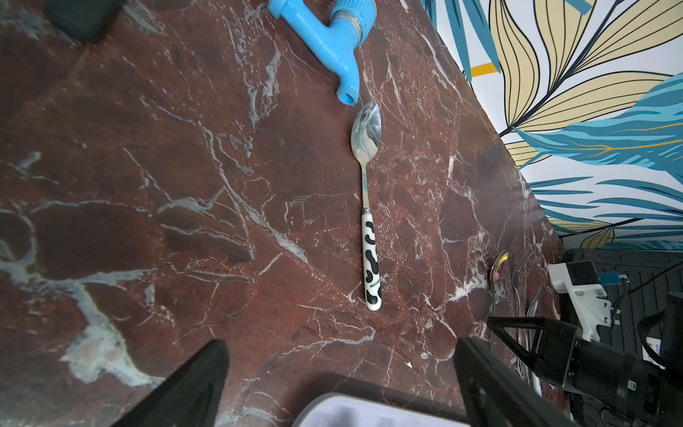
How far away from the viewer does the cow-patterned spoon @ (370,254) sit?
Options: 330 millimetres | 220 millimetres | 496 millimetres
220 millimetres
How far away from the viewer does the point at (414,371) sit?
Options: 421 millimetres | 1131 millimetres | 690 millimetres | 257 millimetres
257 millimetres
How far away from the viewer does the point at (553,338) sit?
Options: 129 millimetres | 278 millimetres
278 millimetres
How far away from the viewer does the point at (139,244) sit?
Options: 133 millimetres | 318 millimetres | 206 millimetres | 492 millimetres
133 millimetres
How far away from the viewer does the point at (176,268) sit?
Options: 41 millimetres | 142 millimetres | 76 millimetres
142 millimetres
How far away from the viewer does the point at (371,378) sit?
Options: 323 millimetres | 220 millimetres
220 millimetres
